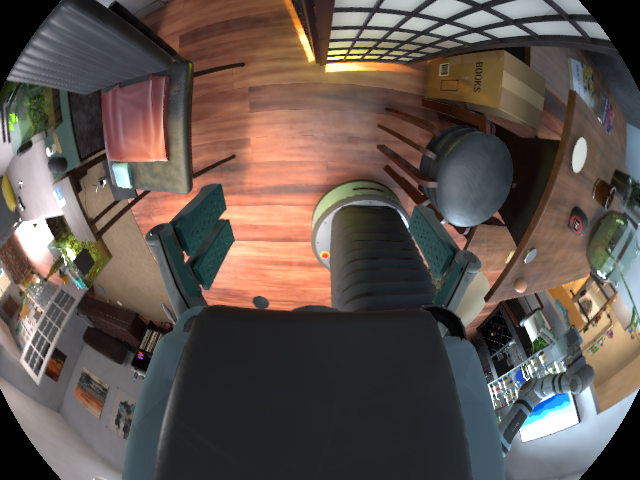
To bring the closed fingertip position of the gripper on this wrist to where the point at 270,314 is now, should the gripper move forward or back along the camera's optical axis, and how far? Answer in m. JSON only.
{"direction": "back", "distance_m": 0.109}

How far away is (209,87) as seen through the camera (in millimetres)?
737

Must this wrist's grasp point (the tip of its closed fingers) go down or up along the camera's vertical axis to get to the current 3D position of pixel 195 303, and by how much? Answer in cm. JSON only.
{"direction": "down", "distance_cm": 3.6}

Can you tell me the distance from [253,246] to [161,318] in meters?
2.071

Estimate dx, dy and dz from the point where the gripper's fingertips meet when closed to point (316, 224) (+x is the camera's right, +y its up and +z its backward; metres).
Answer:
(-0.015, 0.052, -0.808)

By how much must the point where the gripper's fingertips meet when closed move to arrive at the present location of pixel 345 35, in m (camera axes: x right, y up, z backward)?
(0.063, 0.490, -0.218)

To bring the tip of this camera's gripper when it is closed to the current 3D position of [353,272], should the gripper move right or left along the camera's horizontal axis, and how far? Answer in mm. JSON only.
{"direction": "right", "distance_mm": 94}

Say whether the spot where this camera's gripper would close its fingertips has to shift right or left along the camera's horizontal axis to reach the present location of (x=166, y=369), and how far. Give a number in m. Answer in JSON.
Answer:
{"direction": "left", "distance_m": 0.033}

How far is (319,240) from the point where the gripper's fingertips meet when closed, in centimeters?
85.8

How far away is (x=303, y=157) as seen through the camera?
0.984 meters

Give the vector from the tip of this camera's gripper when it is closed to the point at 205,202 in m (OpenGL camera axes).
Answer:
(-0.061, 0.004, 0.030)

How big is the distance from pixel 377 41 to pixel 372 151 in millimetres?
600

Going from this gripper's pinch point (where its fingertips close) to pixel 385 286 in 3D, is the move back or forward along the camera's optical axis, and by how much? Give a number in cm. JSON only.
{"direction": "forward", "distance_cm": 40.1}

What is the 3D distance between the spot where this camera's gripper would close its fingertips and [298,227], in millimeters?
1116

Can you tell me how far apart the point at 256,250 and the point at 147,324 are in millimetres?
2752

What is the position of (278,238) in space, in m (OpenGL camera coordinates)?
(-0.255, 0.009, -1.291)

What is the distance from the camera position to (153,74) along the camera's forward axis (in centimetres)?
34.2

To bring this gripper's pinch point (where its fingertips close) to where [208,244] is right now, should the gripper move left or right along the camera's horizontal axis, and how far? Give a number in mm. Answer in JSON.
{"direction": "left", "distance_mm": 64}

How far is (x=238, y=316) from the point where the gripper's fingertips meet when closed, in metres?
0.113

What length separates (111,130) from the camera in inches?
15.94
